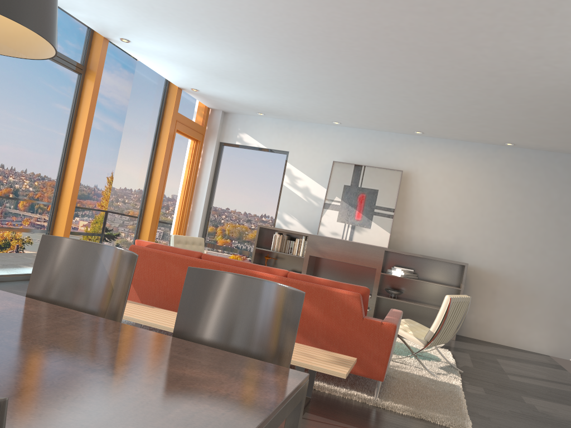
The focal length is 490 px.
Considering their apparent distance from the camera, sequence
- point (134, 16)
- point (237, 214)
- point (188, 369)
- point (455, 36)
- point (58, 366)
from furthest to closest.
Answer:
point (237, 214) > point (134, 16) > point (455, 36) > point (188, 369) > point (58, 366)

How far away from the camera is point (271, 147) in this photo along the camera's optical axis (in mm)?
9135

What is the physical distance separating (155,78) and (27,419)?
7.46 meters

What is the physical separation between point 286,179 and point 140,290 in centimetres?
507

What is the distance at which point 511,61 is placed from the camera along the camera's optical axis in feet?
15.5

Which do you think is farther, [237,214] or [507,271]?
[237,214]

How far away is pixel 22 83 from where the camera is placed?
5441 millimetres

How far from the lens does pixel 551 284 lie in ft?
25.2

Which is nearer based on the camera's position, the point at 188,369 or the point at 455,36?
the point at 188,369

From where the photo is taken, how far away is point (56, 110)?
19.6ft

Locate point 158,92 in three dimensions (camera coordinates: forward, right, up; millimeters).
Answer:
(7965, -2052, 1884)

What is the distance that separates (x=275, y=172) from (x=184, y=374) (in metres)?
7.81

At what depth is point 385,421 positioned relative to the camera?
341cm

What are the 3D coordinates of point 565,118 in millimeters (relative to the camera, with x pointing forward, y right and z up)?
(6101, 3457, 1127)

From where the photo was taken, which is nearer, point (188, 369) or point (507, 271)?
point (188, 369)

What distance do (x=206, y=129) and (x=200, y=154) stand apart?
1.70ft

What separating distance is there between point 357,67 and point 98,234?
430 centimetres

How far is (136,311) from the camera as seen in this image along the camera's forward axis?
374 cm

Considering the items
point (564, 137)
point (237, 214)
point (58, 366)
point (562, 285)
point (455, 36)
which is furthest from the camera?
point (237, 214)

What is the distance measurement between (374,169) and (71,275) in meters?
6.83

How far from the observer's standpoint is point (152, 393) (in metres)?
1.24

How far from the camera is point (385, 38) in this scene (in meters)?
4.74

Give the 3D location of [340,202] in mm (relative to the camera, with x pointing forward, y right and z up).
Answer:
(8431, 937, 121)
